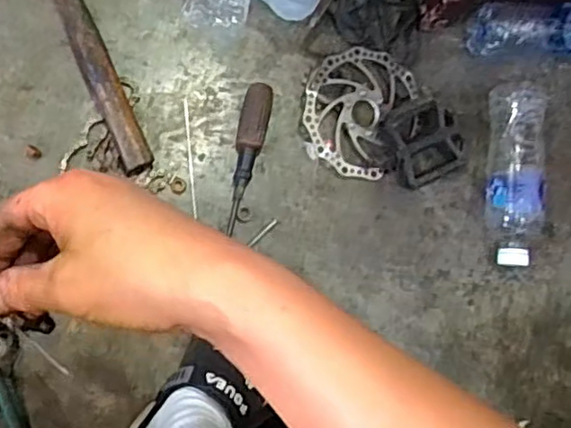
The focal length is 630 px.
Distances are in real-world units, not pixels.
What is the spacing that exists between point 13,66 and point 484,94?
561mm

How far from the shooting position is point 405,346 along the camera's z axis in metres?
0.756

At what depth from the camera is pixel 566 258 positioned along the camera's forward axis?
808mm

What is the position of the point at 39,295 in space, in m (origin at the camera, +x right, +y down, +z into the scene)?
(-0.115, 0.038, 0.288)

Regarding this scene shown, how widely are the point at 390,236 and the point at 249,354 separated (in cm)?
52.3

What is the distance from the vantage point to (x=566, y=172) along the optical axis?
0.827 metres

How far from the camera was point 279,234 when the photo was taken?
0.737m

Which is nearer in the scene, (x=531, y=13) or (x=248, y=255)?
(x=248, y=255)

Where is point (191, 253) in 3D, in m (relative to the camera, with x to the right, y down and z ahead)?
(-0.040, 0.017, 0.266)

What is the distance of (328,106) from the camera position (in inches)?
29.34

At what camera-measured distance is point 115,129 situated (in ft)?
2.242

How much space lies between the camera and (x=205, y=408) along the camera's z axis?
0.589 m

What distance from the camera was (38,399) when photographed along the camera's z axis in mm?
660

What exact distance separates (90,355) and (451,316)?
0.419 meters

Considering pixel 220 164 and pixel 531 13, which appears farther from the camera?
pixel 531 13

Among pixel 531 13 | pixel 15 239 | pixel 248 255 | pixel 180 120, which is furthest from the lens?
pixel 531 13

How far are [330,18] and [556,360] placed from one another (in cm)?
48.9

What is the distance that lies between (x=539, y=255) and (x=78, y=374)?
0.562 m

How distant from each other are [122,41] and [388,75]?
1.041 feet

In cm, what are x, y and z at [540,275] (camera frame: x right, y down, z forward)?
(30.6, 7.4, 79.8)

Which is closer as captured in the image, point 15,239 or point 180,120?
point 15,239

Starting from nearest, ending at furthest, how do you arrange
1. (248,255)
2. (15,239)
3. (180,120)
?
(248,255) < (15,239) < (180,120)

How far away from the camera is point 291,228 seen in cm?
74.0
